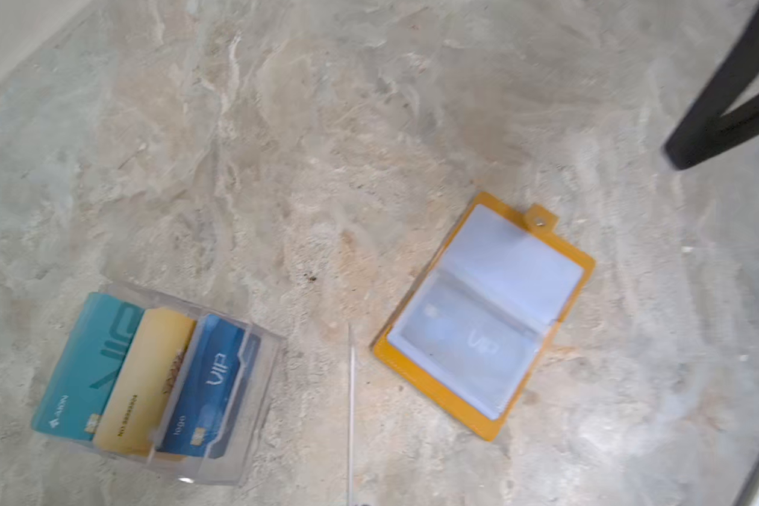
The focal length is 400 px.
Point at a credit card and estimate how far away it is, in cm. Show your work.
Position in the image: (469, 345)
Edge pixels: (409, 304), (520, 381)
Size in the image = √((520 - 409)² + (381 - 304)²) = 135 px
Actual size ≈ 9.6 cm
Depth = focal length · actual size / size in the image = 400 · 9.6 / 135 = 28.4 cm
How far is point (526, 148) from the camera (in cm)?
35.7
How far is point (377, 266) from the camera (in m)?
0.337
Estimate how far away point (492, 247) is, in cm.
32.3
